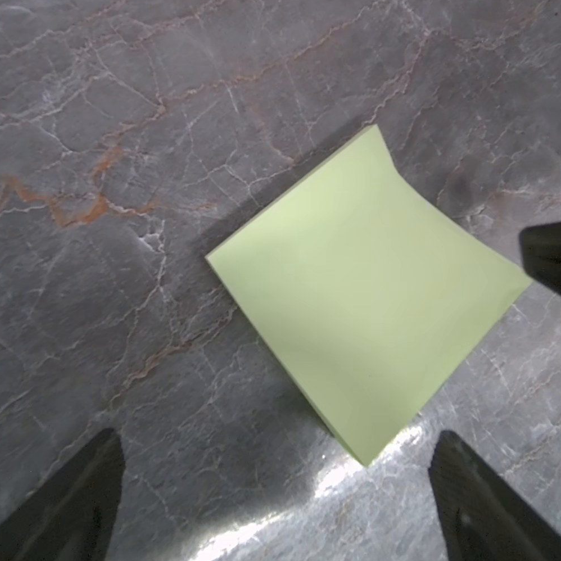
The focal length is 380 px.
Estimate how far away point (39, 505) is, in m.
0.071
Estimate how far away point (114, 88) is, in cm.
12.6
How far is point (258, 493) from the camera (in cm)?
12.0
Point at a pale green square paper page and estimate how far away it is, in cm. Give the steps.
Position in the image: (366, 286)
Endpoints: (282, 365), (437, 210)
Size in the image = sqrt((437 - 282)**2 + (365 - 210)**2) = 219 px
True size ~ 7.9 cm
Depth = focal length * true size / size in the image = 380 * 7.9 / 219 = 13.7 cm
